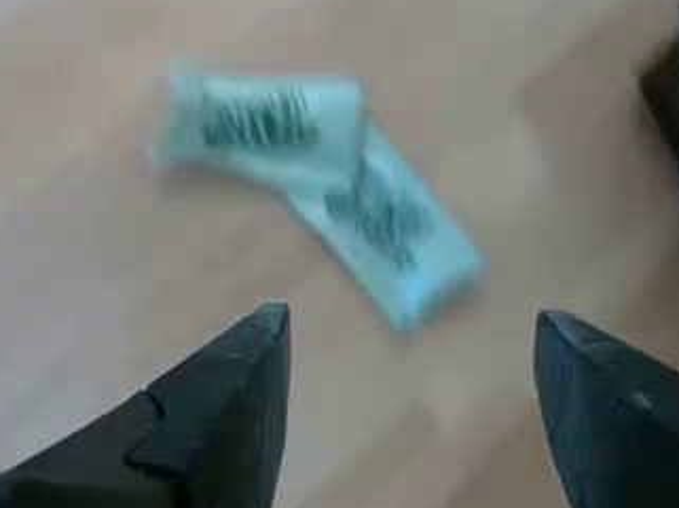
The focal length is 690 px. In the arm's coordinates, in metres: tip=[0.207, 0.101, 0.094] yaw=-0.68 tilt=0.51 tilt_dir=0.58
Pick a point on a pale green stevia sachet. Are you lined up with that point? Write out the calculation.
Pale green stevia sachet: at (267, 128)
Spot straight below the gripper: (337, 333)
Error right in the picture ~ -0.022 m
Error up in the picture ~ 0.061 m
Picture right, in the arm's axes = (cos(yaw), sin(yaw)) = (cos(-0.68), sin(-0.68)) = (0.778, -0.629)
Picture up, in the arm's axes = (-sin(yaw), cos(yaw)) = (0.629, 0.778)
Move = error right * picture right + error up * picture up = -0.022 * (0.778, -0.629) + 0.061 * (0.629, 0.778) = (0.021, 0.061) m
New position = tip + move = (0.207, 0.101) + (0.021, 0.061) = (0.228, 0.162) m
Length of the move = sqrt(0.021**2 + 0.061**2) = 0.065 m
Lined up (within 0.02 m)? 0.065 >= 0.02, so no
